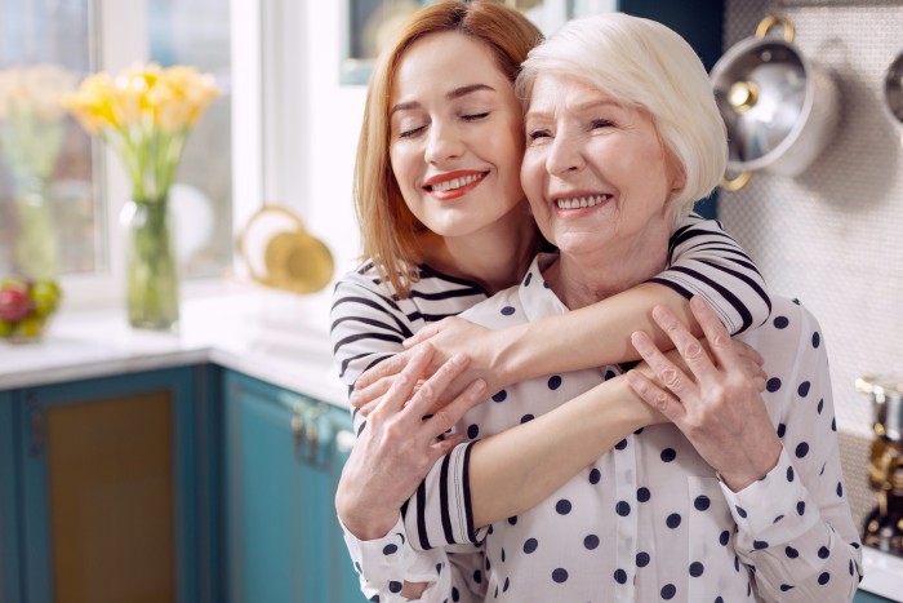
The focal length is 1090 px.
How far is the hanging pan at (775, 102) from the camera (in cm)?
193.9
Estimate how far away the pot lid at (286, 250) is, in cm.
278.5
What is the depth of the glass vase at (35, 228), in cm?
297.5
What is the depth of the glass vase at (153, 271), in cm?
272.7
